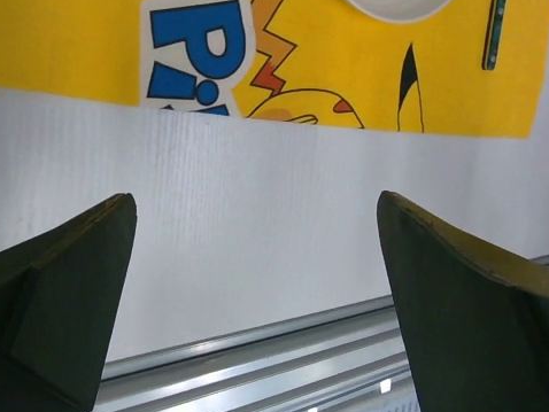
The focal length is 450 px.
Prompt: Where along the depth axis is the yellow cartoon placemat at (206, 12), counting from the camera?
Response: about 295 mm

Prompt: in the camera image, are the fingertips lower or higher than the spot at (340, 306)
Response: higher

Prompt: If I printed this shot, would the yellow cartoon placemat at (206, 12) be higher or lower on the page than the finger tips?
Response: higher

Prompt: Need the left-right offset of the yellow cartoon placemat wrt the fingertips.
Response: 33 mm left

